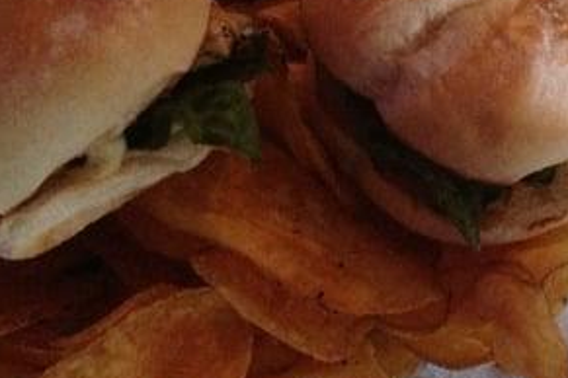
(1) Give me the depth of the potato chip at pixel (x=293, y=234). Roughly is fine. Don't use digits.
Solution: Fourteen inches
(2) The slider sandwich at pixel (x=485, y=63) is how far from the camera? Roughly is fine. Don't use digits.
Solution: Fourteen inches
(3) How far off is the lettuce leaf at pixel (x=416, y=166) from whoever took this picture? Roughly is fine. Don't use digits.
Solution: Fifteen inches
